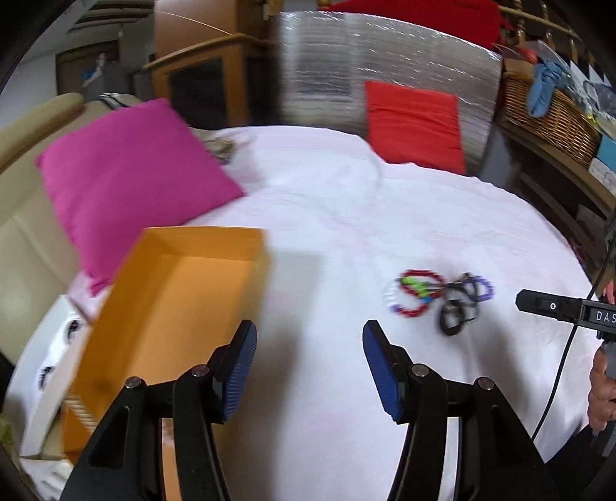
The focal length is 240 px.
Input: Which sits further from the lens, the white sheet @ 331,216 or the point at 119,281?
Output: The white sheet @ 331,216 is the more distant one.
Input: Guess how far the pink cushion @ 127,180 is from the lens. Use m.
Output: It's about 0.302 m away.
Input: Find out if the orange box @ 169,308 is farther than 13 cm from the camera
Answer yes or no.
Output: Yes
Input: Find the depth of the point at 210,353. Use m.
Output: That's 0.237 m.
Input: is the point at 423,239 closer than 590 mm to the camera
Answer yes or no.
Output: Yes
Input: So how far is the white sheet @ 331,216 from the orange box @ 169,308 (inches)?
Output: About 11.9 in.
